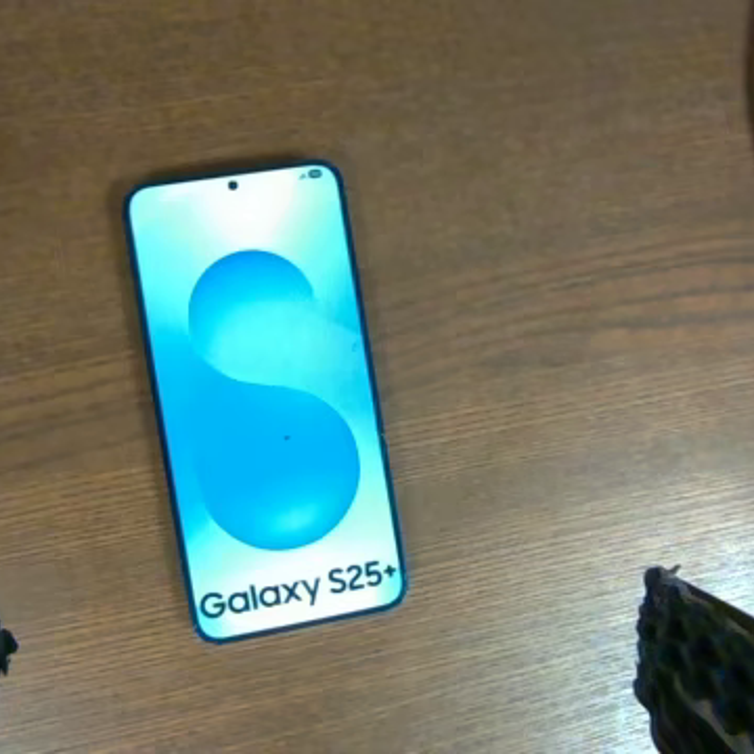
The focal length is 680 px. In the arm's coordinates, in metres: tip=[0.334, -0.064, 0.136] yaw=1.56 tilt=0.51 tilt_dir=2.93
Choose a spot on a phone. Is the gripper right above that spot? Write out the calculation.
Phone: at (264, 390)
Where the gripper would land: (276, 492)
Offset right in the picture ≈ -0.004 m
Offset up in the picture ≈ 0.035 m
Picture right, in the arm's axes = (cos(yaw), sin(yaw)) = (cos(1.56), sin(1.56)) = (0.011, 1.000)
Picture up, in the arm's axes = (-sin(yaw), cos(yaw)) = (-1.000, 0.011)
Move = offset right × picture right + offset up × picture up = -0.004 × (0.011, 1.000) + 0.035 × (-1.000, 0.011) = (-0.035, -0.004) m
Target = tip + move = (0.334, -0.064) + (-0.035, -0.004) = (0.299, -0.068) m
Distance to move = √((-0.035)² + (-0.004)²) = 0.035 m
Lined up (within 0.02 m)? 0.035 ≥ 0.02, so no
